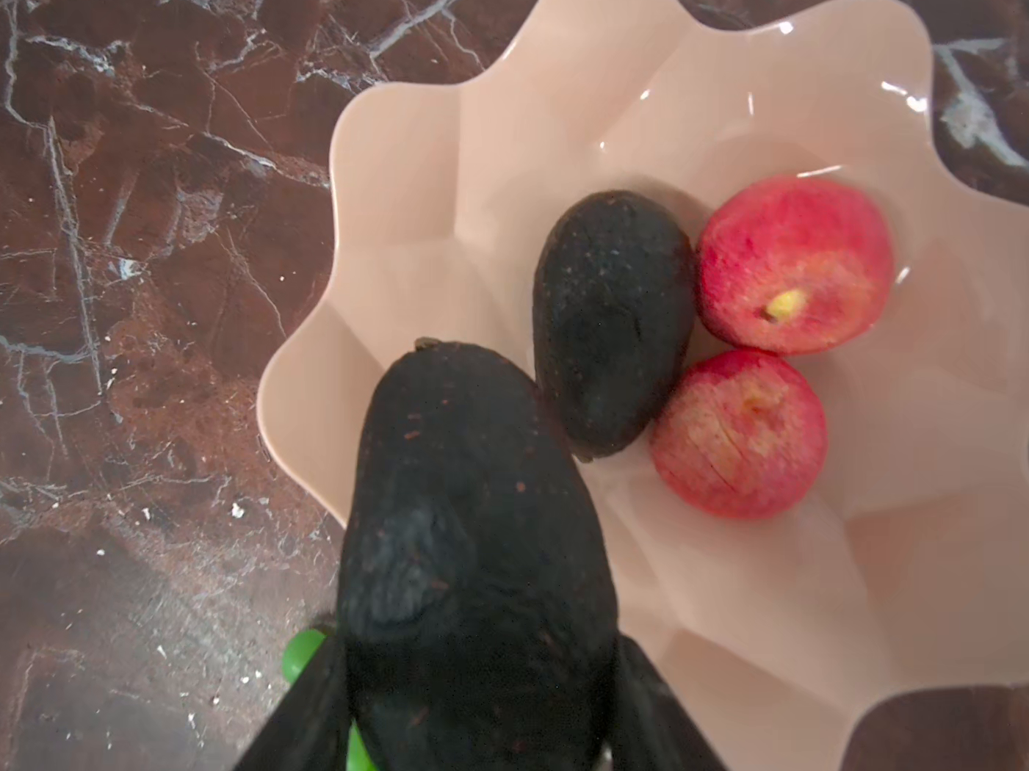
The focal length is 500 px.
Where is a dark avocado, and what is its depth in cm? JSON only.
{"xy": [615, 277], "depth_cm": 16.4}
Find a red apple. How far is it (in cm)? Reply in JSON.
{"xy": [796, 244], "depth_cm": 14.7}
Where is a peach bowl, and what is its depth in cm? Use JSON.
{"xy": [919, 580], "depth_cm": 15.6}
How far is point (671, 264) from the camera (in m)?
0.163
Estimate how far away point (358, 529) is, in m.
0.086
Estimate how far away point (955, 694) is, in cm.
19.2
